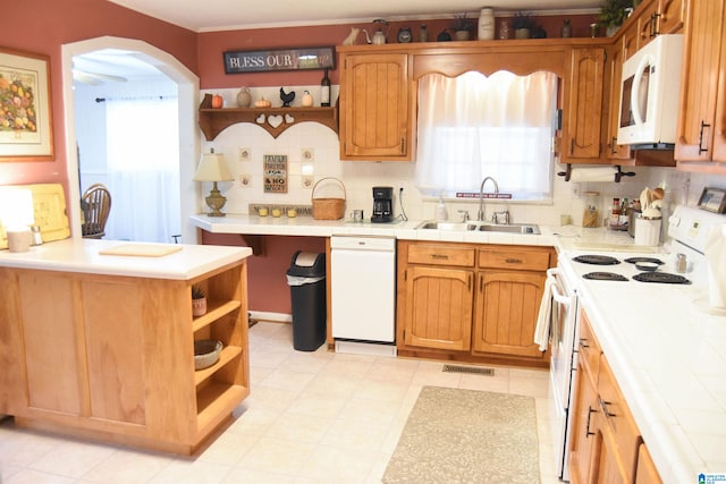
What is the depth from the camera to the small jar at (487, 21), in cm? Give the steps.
Edge pixels: (486, 7), (486, 40)
True size across the view ≈ 22.9 cm
Apparent size = 40 - 7 = 33 px
Focal length ≈ 560 px
Distance from the camera = focal length × true size / apparent size = 560 × 22.9 / 33 = 388.6 cm
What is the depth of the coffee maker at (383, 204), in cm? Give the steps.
Edge pixels: (383, 186), (382, 223)
True size across the view ≈ 27.2 cm
Apparent size = √((383 - 382)² + (223 - 186)²) = 37 px
Distance from the camera = focal length × true size / apparent size = 560 × 27.2 / 37 = 411.7 cm
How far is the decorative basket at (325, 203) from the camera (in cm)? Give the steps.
Edge pixels: (328, 176), (328, 220)
True size across the view ≈ 34.2 cm
Apparent size = 220 - 176 = 44 px
Distance from the camera = focal length × true size / apparent size = 560 × 34.2 / 44 = 435.3 cm
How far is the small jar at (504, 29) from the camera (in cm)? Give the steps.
Edge pixels: (504, 18), (504, 39)
True size across the view ≈ 14.4 cm
Apparent size = 39 - 18 = 21 px
Distance from the camera = focal length × true size / apparent size = 560 × 14.4 / 21 = 384.0 cm
